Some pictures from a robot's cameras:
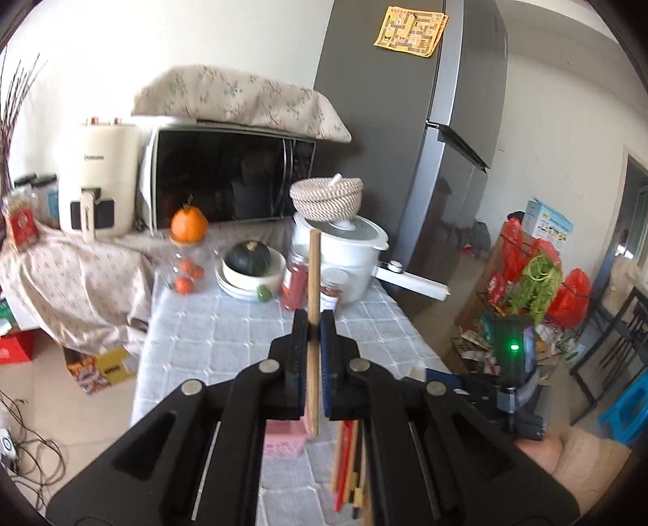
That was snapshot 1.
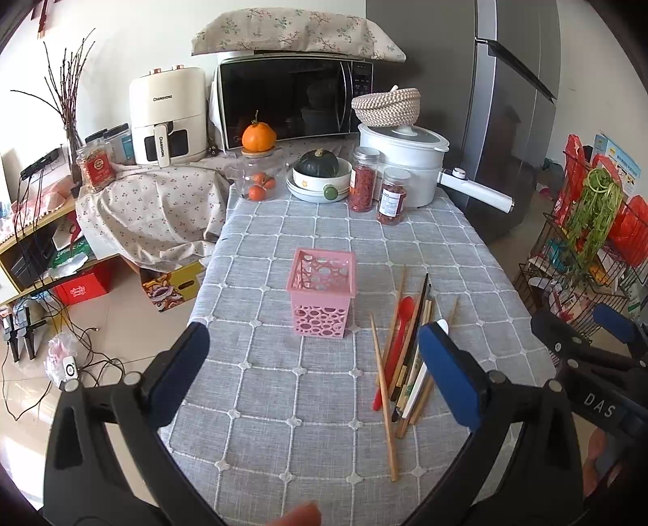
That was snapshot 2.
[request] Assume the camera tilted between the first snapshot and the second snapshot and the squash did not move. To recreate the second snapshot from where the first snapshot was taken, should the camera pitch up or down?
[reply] down
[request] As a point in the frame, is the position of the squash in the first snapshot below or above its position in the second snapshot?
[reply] below
